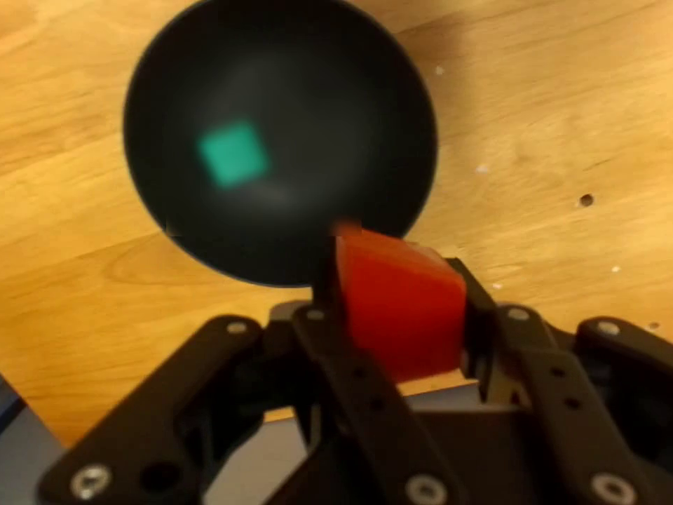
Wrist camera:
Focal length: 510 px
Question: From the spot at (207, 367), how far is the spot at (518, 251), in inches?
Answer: ~12.6 inches.

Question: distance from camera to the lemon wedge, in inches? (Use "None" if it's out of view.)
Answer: None

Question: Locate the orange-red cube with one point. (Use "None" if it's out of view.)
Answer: (409, 315)

